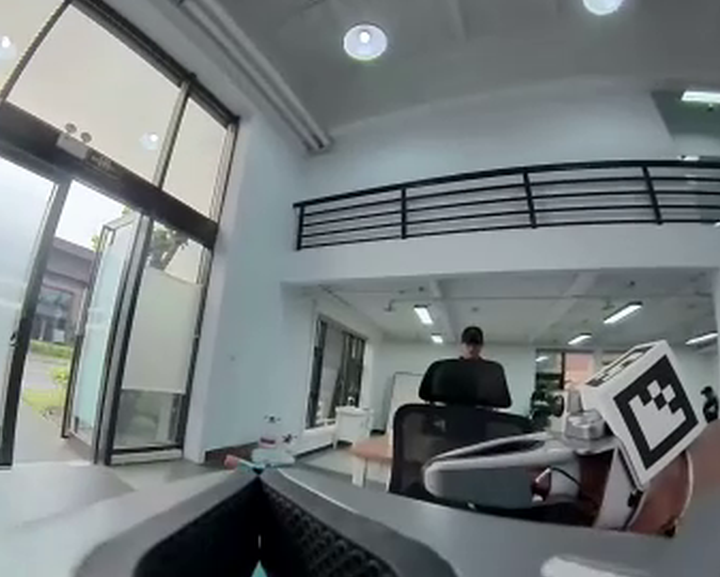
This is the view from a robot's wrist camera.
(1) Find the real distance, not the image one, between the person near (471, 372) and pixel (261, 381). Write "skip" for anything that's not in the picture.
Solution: The estimated distance from pixel (261, 381) to the person near (471, 372) is 312 cm.
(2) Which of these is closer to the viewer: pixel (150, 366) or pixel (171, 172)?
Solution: In the comparison between pixel (150, 366) and pixel (171, 172), the closer to the camera is pixel (150, 366).
